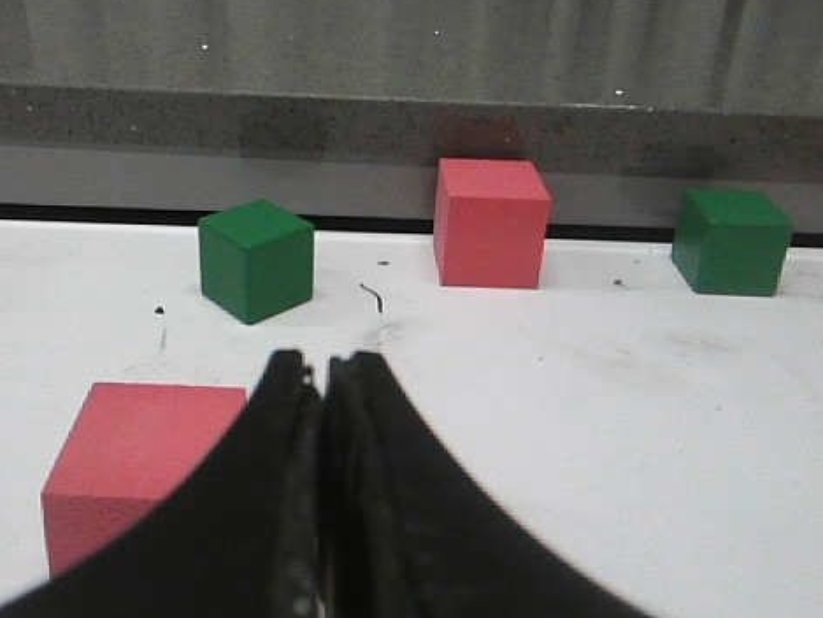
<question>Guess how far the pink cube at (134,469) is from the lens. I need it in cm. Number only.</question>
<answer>28.7</answer>
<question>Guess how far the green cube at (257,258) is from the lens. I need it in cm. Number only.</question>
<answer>46.4</answer>
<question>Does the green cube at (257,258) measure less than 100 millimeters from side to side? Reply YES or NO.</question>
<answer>YES.</answer>
